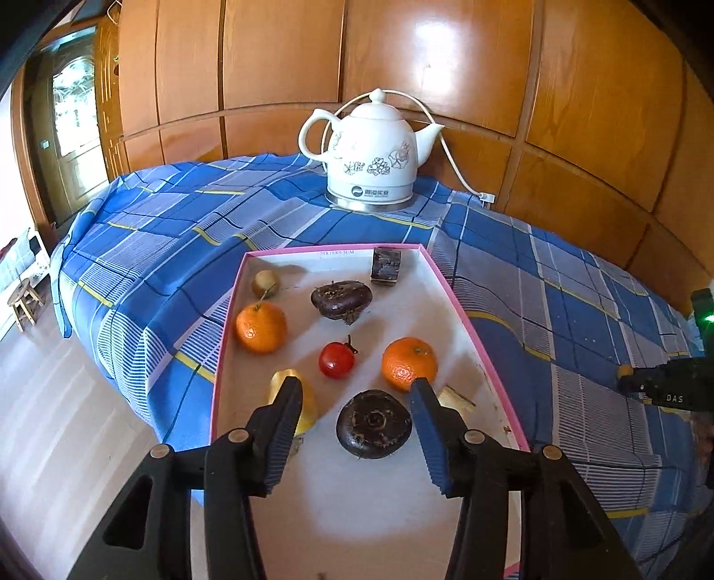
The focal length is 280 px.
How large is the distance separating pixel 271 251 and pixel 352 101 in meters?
0.432

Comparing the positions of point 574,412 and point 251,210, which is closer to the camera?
point 574,412

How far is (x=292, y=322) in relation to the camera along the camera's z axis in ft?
0.764

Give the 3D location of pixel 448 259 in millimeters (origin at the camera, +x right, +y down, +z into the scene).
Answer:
(108, -60, 300)

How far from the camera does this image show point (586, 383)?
0.204 metres

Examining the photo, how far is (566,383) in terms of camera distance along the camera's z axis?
0.204 meters

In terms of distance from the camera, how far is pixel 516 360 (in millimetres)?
202

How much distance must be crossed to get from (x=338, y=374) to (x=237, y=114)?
2.503ft

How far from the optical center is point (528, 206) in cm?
46.8

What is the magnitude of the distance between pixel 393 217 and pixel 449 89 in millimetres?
317

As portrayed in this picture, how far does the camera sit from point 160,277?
10.33 inches

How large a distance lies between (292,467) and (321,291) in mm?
139

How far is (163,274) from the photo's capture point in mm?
266

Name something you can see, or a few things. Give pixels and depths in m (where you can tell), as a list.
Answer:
- dark lumpy fruit [342, 300]: 0.215 m
- yellow fruit [309, 406]
- dark round fruit [373, 424]: 0.150 m
- red tomato [336, 359]: 0.185 m

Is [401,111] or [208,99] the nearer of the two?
[401,111]

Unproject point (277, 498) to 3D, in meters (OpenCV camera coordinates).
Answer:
(-0.047, 0.113, 0.133)

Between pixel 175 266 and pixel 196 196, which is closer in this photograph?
pixel 175 266

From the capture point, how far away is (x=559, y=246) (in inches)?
16.31
